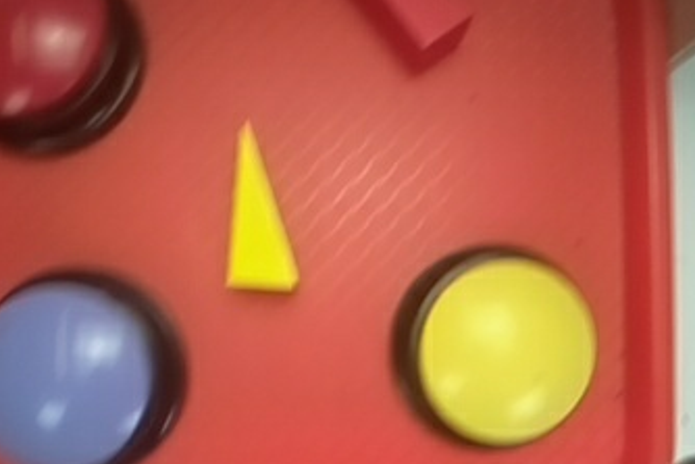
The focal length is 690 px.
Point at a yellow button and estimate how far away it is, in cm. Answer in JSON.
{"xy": [504, 344], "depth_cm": 27.3}
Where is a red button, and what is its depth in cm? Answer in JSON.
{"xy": [19, 26], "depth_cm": 25.1}
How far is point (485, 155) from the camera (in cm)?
30.6
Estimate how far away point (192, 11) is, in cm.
29.4
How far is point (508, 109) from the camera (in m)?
0.308
